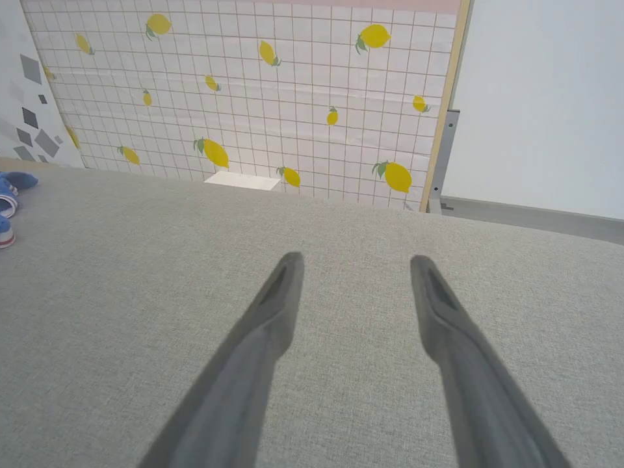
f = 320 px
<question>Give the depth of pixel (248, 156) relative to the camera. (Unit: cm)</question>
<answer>93.9 cm</answer>
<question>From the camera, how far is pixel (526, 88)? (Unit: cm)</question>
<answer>71.0 cm</answer>
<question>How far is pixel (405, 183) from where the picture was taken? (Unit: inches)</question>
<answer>32.8 in</answer>
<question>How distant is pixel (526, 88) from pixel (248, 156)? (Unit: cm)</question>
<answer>74.0 cm</answer>
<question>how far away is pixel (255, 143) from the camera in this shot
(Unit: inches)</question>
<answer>35.8 in</answer>
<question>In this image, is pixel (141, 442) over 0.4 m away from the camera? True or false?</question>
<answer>false</answer>
